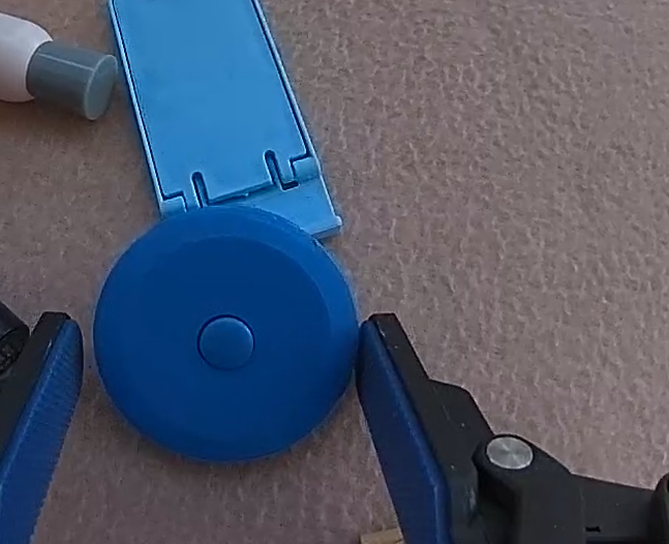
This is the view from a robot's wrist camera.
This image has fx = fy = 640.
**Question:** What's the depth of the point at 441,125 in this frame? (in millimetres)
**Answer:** About 147 mm from the camera.

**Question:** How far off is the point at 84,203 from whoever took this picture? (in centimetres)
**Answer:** Approximately 13.6 cm.

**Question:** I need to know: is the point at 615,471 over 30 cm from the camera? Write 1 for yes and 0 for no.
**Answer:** 0

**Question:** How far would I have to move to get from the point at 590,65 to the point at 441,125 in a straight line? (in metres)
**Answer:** My estimate is 0.048 m.

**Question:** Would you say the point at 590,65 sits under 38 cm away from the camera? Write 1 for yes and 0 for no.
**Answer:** 1

